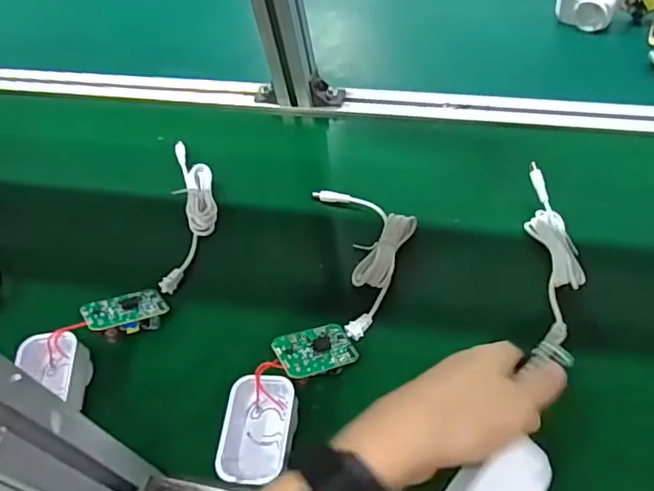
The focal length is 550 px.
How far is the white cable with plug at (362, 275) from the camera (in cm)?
48.5
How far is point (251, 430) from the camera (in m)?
0.365
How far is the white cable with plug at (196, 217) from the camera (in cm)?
53.4
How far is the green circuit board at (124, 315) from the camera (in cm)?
45.4
